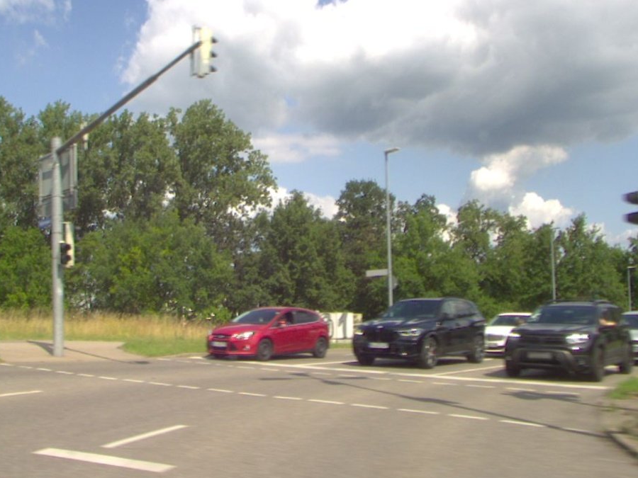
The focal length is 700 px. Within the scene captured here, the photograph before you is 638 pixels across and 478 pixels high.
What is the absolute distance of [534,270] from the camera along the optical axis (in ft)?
245

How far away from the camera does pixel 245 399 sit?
10383 millimetres

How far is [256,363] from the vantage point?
58.1 ft

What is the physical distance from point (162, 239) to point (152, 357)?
4571 cm

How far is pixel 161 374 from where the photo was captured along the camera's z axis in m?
13.9

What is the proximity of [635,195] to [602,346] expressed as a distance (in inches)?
222

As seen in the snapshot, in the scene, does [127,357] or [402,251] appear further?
[402,251]

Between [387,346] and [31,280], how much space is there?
49.0m

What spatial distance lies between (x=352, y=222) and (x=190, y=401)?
70649 millimetres

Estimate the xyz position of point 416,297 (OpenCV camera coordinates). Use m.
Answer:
(9.11, 5.46, 68.99)

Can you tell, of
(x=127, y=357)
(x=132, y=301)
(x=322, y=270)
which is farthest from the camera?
(x=322, y=270)

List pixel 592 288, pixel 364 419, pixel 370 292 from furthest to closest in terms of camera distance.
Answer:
pixel 592 288 → pixel 370 292 → pixel 364 419

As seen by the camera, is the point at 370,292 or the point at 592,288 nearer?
the point at 370,292

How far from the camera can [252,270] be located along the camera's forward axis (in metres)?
66.1

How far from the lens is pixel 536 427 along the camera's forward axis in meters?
8.70

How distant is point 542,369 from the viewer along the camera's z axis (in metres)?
14.9

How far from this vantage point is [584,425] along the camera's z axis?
358 inches

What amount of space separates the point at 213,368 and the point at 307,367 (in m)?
2.45

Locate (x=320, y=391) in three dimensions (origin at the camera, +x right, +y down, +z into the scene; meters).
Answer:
(0.00, 2.49, 11.86)

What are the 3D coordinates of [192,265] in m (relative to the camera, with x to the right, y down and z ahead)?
(-11.94, 2.38, 64.70)

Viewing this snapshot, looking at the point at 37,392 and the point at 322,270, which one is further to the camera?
the point at 322,270

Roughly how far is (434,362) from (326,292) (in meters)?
48.6

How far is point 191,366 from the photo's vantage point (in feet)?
52.4
